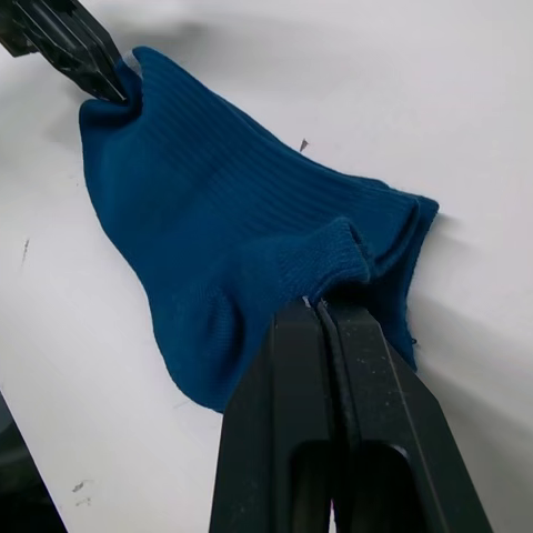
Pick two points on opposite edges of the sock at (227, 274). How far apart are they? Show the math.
Physical size ≈ 9.3 cm
Edge pixels: (172, 377), (294, 151)
Apparent size = sqrt((294 - 172)^2 + (377 - 151)^2) = 257 px
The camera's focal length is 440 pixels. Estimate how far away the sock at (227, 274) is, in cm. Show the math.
Distance = focal length * physical size / apparent size = 440 * 9.3 / 257 = 15.9 cm
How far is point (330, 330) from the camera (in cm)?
7.5
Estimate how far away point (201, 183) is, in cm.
18.1
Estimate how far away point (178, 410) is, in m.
0.147
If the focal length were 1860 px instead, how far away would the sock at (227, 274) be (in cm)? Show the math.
Distance = focal length * physical size / apparent size = 1860 * 9.3 / 257 = 67.3 cm
